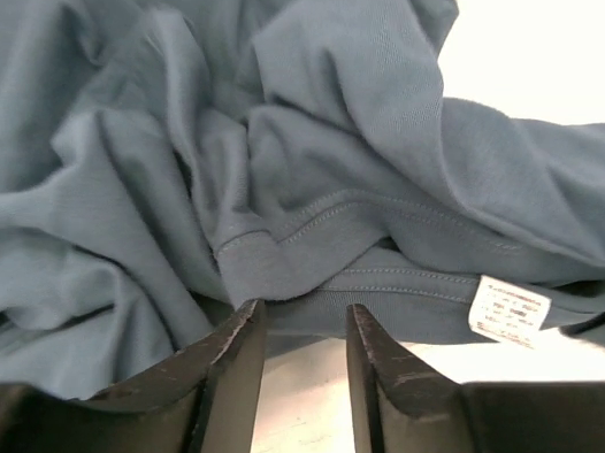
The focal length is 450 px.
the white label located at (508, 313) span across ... 27 mm
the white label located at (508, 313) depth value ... 177 mm
